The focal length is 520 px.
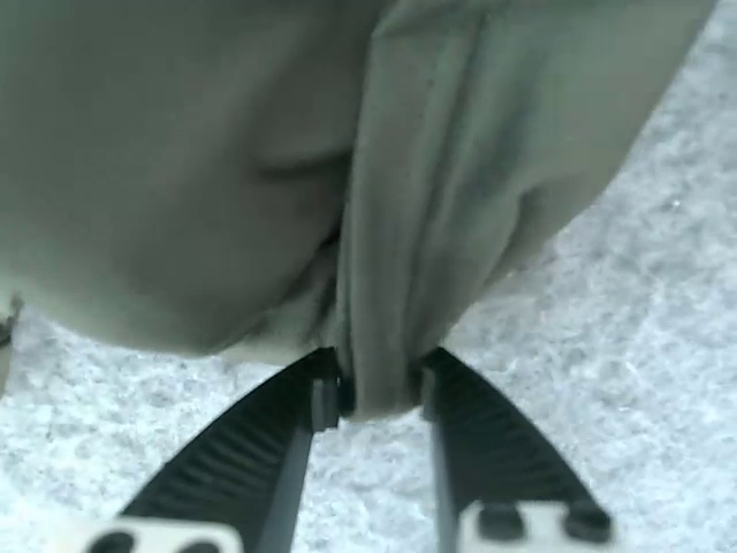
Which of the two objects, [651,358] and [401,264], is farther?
[651,358]

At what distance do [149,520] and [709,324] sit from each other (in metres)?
0.15

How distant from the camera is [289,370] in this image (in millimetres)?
121

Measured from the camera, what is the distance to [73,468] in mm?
160

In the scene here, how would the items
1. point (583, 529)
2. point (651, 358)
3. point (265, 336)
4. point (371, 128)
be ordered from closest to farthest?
point (583, 529) < point (371, 128) < point (265, 336) < point (651, 358)

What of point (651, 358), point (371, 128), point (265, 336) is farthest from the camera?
point (651, 358)

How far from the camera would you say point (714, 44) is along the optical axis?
0.10 m

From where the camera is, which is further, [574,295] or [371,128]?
[574,295]

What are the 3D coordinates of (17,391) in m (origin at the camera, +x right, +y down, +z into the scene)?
(-0.096, 0.031, 0.143)

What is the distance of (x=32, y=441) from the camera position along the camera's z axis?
15.3 cm

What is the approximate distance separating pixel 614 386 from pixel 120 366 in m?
0.14

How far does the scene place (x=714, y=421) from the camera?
0.547 ft

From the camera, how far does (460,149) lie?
103mm

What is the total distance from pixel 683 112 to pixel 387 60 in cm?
6.7

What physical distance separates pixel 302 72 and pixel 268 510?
0.246ft

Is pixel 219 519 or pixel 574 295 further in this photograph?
pixel 574 295

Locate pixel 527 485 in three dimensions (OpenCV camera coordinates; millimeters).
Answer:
(26, 34, 85)

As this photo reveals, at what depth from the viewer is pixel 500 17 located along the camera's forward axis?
0.299ft

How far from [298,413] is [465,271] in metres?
0.05

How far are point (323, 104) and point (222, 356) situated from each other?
7.4cm

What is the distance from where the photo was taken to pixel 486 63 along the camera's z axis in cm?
9.5

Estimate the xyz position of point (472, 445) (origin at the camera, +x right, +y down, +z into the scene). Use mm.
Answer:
(19, 31, 95)

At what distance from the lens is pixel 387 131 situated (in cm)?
10.0
